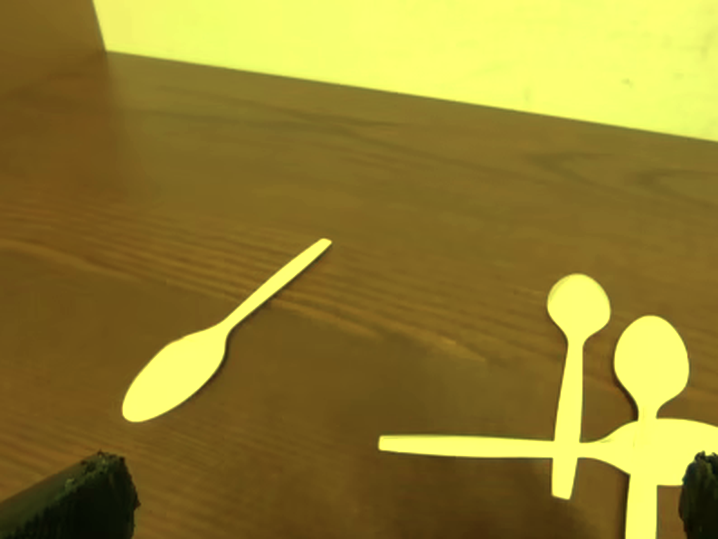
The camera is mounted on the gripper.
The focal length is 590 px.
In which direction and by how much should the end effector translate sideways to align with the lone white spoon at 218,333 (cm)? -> 10.3 cm to the left
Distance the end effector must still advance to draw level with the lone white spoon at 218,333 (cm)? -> ~21.1 cm
